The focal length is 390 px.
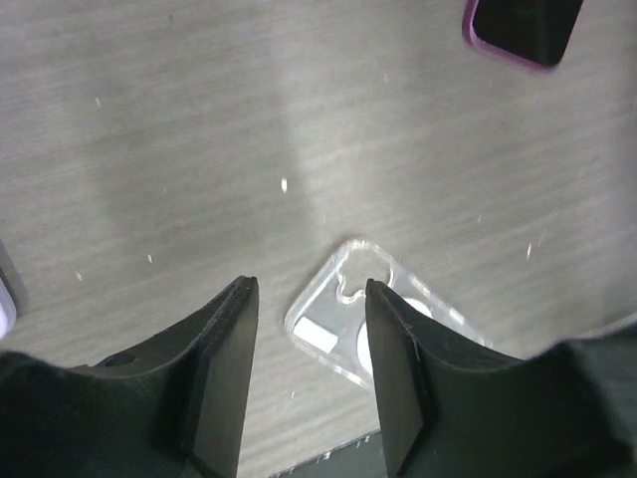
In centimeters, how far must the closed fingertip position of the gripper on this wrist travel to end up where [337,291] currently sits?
9.3

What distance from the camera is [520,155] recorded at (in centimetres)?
25.4

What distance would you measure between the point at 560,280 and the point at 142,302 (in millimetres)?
293

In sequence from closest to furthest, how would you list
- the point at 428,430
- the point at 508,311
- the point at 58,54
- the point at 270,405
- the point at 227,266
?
1. the point at 428,430
2. the point at 58,54
3. the point at 227,266
4. the point at 270,405
5. the point at 508,311

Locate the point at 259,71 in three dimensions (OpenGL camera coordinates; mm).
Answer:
(-30, 85, -194)

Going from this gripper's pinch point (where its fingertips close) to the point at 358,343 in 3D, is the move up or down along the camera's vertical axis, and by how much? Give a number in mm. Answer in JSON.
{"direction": "down", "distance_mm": 48}

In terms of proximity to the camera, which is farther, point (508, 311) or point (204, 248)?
point (508, 311)

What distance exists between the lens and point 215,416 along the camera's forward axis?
87 mm

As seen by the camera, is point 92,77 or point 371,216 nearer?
point 92,77

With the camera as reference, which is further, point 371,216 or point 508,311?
point 508,311

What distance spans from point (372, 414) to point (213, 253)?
0.537 feet

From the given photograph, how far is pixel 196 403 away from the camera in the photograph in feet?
0.239

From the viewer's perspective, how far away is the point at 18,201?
178mm

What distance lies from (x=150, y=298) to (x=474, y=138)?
0.691 feet

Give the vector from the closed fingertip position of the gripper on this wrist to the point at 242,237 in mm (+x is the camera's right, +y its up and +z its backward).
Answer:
(-39, 20, -64)

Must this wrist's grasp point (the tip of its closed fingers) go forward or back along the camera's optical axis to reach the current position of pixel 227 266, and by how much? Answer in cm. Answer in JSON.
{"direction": "forward", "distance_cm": 6.6}

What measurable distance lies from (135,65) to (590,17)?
0.882 feet

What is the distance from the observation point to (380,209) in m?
0.234

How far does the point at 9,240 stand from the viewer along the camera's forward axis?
181 mm

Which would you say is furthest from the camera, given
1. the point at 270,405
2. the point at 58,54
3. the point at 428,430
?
the point at 270,405

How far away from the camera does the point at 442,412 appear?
0.062 metres

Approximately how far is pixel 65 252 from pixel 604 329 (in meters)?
0.398

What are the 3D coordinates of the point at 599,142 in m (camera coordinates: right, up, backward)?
(0.197, 0.069, -0.272)

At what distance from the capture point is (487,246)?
26.6cm

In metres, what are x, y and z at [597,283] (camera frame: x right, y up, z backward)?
(0.223, -0.034, -0.310)

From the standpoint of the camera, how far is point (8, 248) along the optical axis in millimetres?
181

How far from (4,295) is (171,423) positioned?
0.172 metres
